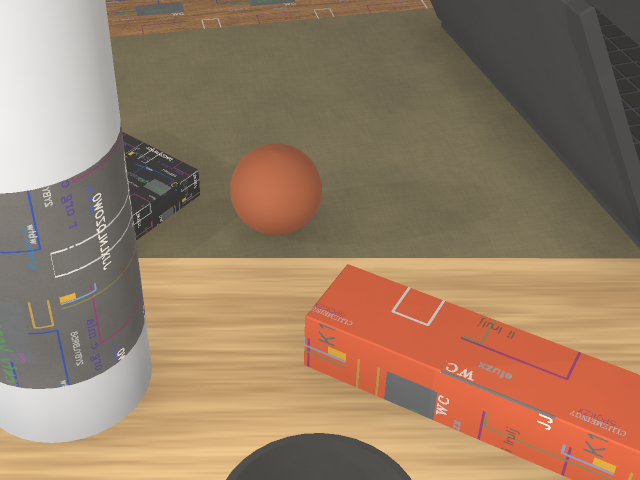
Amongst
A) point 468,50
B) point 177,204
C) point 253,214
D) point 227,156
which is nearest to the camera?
point 253,214

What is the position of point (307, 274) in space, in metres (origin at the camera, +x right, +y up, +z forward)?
(-0.007, -0.020, 0.586)

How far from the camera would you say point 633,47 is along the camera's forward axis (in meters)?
0.78

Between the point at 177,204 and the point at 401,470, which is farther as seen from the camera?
the point at 177,204

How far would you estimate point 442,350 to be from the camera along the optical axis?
49.0cm

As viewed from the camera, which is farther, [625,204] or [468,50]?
[468,50]

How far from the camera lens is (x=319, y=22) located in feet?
2.70

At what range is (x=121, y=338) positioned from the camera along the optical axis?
470mm

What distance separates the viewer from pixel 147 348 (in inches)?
20.00

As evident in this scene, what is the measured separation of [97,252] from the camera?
1.404 ft

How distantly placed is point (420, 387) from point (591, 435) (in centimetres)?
8.6

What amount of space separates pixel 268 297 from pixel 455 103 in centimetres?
24.8

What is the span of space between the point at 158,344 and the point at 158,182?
0.12 meters

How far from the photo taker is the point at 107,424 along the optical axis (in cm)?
49.3

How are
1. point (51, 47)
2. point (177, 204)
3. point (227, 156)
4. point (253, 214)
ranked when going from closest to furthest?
point (51, 47) → point (253, 214) → point (177, 204) → point (227, 156)

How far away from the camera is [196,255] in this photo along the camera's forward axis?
59.7cm

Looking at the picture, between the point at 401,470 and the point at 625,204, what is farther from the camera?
the point at 625,204

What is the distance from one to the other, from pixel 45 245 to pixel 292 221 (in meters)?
0.20

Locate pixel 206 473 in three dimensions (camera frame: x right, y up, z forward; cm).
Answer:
(-5.5, -11.2, 47.6)

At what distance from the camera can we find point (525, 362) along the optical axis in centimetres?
48.5

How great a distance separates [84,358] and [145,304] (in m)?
0.11

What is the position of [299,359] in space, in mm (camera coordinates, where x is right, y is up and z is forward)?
(-11, -64, 534)

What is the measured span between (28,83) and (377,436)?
0.25 meters
